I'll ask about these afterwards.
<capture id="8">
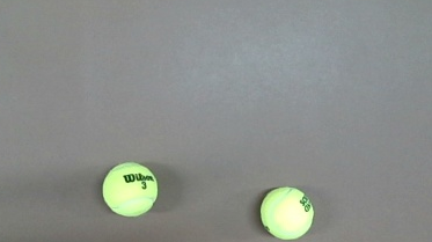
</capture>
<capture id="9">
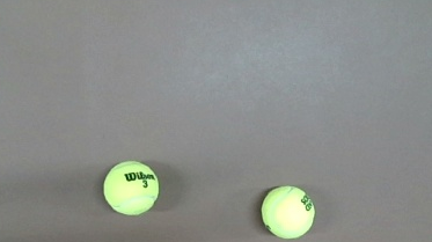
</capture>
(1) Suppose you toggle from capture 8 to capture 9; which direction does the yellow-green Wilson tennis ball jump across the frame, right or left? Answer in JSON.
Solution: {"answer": "left"}
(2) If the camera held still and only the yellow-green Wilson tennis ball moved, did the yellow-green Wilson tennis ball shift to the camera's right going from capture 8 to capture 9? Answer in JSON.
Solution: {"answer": "no"}
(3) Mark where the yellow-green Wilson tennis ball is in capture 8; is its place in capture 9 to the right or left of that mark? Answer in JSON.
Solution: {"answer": "left"}
